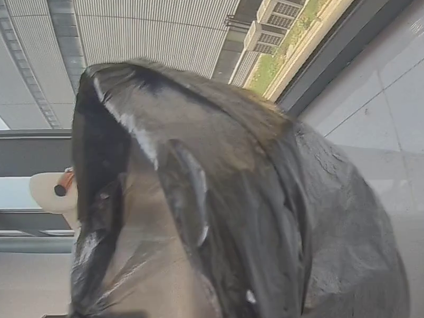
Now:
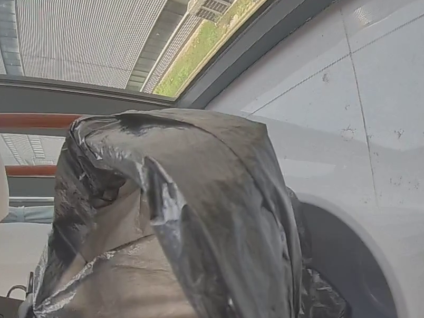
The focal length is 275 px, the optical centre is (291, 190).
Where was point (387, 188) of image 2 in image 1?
[422, 196]
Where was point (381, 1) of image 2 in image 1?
[401, 42]
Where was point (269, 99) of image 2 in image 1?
[326, 133]
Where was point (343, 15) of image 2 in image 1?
[374, 57]
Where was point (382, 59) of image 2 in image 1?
[407, 92]
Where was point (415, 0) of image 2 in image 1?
out of view
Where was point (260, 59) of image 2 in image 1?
[315, 99]
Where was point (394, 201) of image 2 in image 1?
out of view
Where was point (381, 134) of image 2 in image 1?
[413, 153]
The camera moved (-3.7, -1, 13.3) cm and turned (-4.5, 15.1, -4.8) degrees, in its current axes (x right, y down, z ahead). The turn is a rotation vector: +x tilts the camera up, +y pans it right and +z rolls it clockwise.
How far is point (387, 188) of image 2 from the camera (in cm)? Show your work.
Match in image 1: (422, 196)
Lens distortion: too large to triangulate
Depth ≈ 42.2 cm
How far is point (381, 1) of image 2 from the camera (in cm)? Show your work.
Match in image 1: (401, 42)
Lens distortion: too large to triangulate
Depth ≈ 41.6 cm
